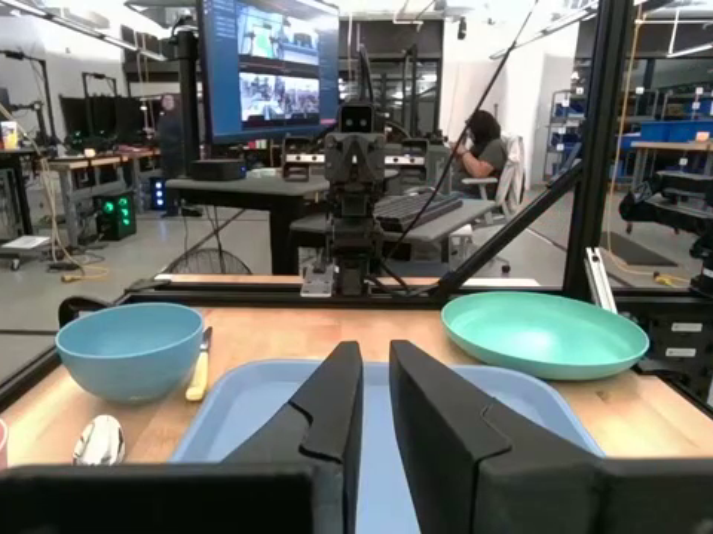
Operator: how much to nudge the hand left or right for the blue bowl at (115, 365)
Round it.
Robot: 21 cm left
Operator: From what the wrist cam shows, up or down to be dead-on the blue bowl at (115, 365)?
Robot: Down
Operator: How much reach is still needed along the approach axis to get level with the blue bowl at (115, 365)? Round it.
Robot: Approximately 30 cm
